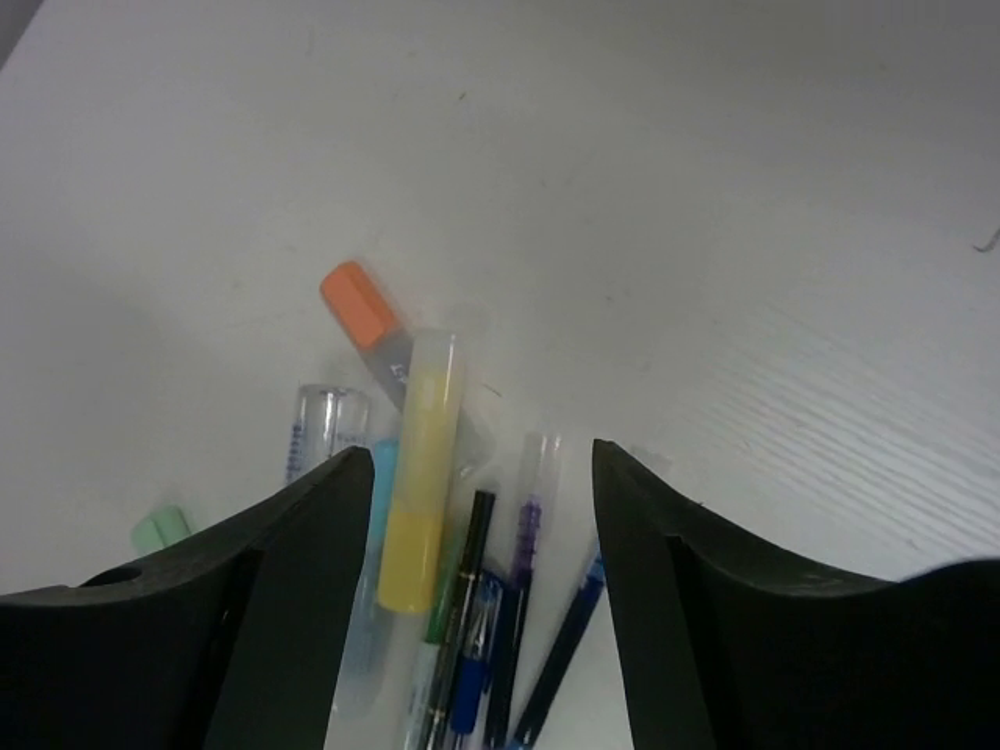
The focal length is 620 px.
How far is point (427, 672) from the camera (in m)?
0.262
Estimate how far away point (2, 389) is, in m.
0.353
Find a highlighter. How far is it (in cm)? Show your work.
Pixel: (435, 386)
Edges: (402, 611), (443, 331)
Size in the image = sqrt((443 - 402)^2 + (611 - 331)^2) = 283 px
Physical size: about 12.0 cm
Distance = focal length * physical size / size in the image = 620 * 12.0 / 283 = 26.3 cm
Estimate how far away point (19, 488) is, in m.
0.338
